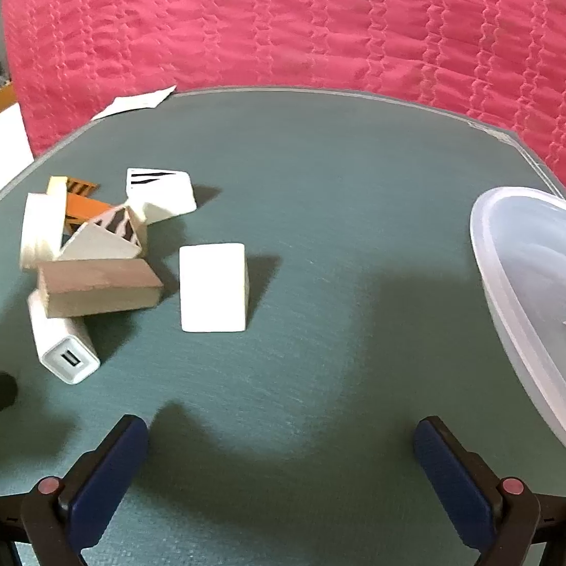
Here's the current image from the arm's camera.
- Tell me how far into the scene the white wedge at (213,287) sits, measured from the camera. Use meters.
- 0.137 m
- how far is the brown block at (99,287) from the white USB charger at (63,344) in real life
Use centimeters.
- 2.9 cm
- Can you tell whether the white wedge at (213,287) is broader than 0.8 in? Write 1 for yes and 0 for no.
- 1
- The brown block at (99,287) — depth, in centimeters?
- 12.1 cm
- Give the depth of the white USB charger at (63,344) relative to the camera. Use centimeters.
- 10.9 cm
